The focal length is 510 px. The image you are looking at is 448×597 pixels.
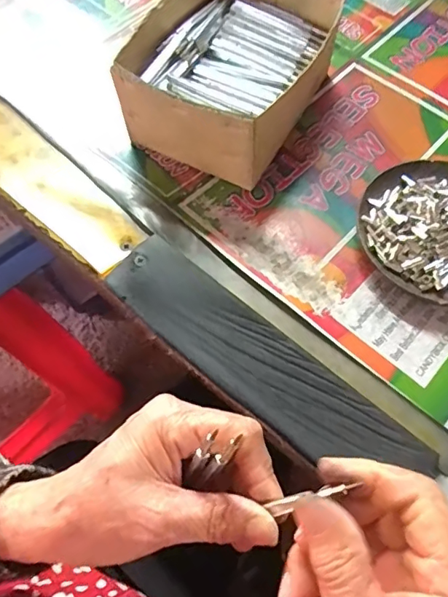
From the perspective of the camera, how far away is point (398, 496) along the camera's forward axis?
204mm

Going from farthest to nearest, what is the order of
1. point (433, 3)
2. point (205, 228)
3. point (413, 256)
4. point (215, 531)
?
point (433, 3)
point (205, 228)
point (413, 256)
point (215, 531)

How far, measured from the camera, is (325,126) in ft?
1.340

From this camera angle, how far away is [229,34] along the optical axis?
403 mm

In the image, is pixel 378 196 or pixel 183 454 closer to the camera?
pixel 183 454

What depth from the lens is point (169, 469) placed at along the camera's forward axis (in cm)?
24.2

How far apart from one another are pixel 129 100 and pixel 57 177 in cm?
7.8

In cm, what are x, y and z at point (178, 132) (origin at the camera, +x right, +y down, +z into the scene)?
(-3.2, -11.9, 36.6)

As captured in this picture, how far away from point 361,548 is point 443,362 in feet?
0.518

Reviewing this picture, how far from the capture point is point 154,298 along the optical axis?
33.6cm

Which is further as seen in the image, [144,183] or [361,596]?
[144,183]

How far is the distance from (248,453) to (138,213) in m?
0.199

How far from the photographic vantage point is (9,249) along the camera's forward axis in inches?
18.45

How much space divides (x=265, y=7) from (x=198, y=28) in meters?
0.060

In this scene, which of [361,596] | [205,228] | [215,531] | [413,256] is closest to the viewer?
[361,596]

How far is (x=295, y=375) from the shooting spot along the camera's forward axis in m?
0.307

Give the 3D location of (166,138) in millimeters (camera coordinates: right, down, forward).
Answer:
(-42, -118, 378)

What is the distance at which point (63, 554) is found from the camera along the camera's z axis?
23.4cm

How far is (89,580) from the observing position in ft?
1.197

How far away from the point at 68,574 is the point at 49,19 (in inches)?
18.82

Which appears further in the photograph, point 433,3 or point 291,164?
point 433,3

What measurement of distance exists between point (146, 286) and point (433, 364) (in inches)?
7.48

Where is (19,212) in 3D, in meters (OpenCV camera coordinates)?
(-0.150, -0.063, 0.382)
